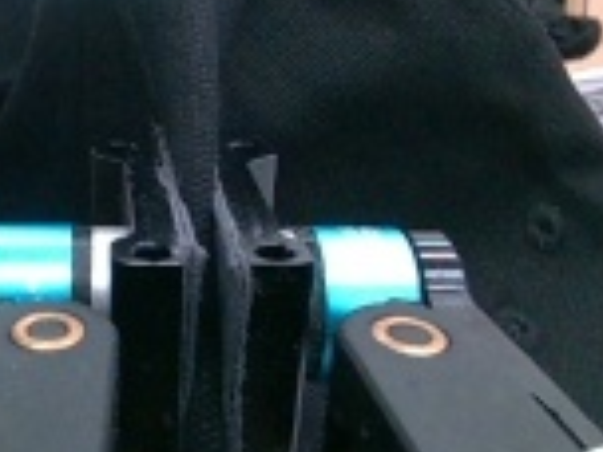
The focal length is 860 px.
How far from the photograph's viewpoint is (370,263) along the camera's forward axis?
0.301 feet

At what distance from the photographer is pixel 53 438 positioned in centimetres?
5.9

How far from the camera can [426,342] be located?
0.261 ft

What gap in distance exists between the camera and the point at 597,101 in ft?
9.169

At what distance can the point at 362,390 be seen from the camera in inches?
2.92

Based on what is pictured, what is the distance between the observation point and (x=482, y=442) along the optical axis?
0.222 ft

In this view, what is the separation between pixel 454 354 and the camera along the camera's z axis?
0.256 ft

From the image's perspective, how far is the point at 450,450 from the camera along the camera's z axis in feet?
0.218
